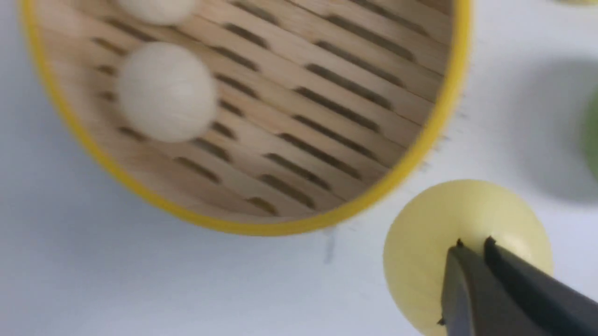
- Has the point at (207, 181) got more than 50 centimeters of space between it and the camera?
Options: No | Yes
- No
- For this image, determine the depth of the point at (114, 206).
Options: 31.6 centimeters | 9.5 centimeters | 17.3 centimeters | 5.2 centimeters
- 31.6 centimeters
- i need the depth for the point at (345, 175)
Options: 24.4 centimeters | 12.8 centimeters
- 24.4 centimeters
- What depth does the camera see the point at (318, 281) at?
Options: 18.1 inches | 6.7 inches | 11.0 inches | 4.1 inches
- 11.0 inches
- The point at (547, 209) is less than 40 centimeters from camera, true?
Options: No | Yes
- Yes
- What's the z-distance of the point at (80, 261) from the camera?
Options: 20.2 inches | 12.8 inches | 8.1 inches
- 12.8 inches
